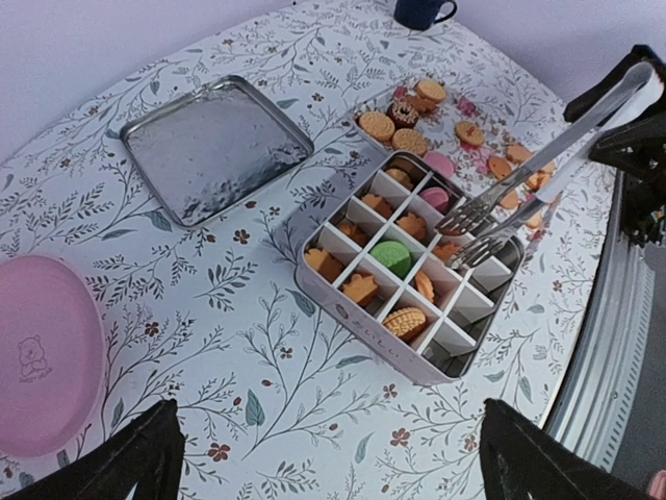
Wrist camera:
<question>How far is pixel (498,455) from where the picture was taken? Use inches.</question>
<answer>Approx. 3.1 inches</answer>
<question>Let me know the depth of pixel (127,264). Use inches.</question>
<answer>Approx. 12.4 inches</answer>
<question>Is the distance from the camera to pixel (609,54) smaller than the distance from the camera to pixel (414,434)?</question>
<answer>No</answer>
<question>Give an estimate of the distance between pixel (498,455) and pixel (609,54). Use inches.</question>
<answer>Approx. 32.8 inches</answer>
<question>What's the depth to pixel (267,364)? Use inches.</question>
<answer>Approx. 11.9 inches</answer>
